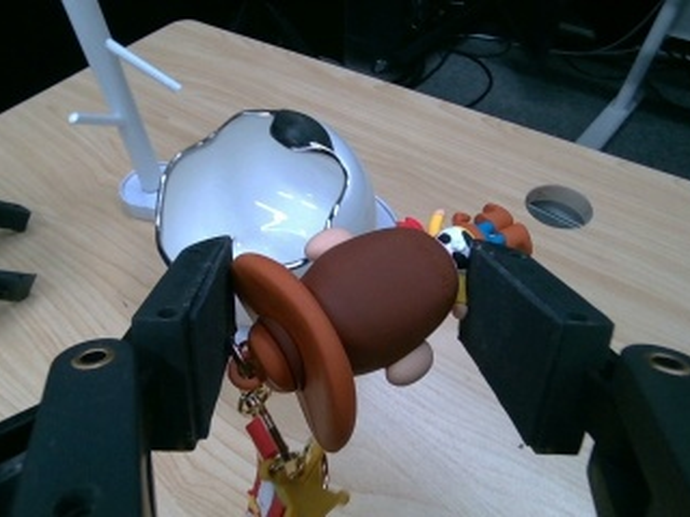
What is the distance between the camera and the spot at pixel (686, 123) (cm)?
It's 146.6 centimetres away.
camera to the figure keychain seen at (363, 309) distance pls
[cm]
Looks like 8.7 centimetres.
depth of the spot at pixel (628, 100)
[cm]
Roughly 143.6 centimetres.
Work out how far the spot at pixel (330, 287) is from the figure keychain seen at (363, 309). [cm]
About 0.7 centimetres, straight-line.
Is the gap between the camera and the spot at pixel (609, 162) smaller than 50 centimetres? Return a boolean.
true
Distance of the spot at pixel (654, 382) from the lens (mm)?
Estimated at 64 millimetres.
